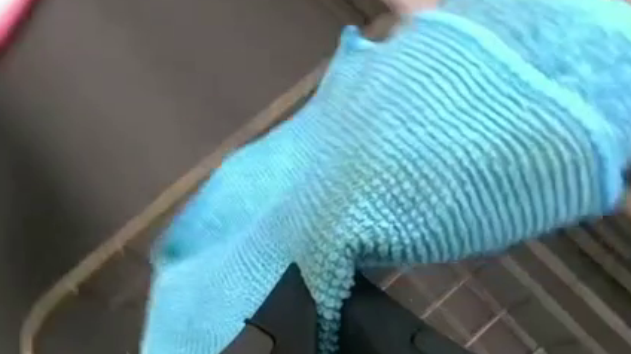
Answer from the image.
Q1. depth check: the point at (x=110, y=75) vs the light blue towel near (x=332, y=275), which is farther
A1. point at (x=110, y=75)

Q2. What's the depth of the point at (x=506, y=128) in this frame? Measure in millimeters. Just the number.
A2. 88

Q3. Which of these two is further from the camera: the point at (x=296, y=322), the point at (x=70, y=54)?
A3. point at (x=70, y=54)

